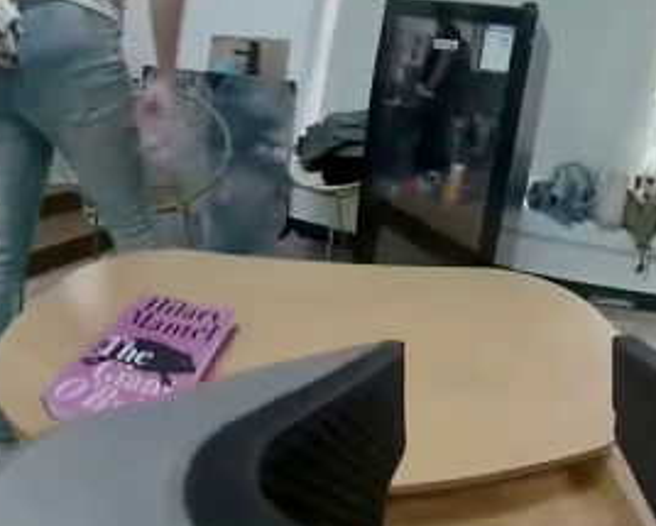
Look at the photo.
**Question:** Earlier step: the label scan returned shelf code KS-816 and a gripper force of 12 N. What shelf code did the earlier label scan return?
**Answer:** KS-816

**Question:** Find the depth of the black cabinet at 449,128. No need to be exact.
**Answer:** 78 centimeters.

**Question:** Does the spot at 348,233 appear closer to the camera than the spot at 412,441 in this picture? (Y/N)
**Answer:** N.

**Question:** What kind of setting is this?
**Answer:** It is an indoor room with pale walls.

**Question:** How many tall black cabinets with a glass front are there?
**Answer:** One

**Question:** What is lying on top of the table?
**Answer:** A purple book is lying on the table.

